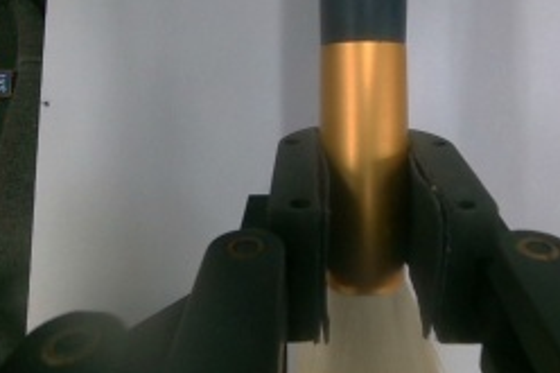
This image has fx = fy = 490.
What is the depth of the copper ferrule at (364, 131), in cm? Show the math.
Real span ≈ 3.9 cm
Edge pixels: (364, 41), (364, 292)
Span in pixels = 292 − 41 = 251 px
Distance from the camera = focal length × real span ÷ span in pixels = 490 × 3.9 ÷ 251 = 7.6 cm
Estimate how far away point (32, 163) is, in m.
0.204
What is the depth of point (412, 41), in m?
0.156
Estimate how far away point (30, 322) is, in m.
0.161
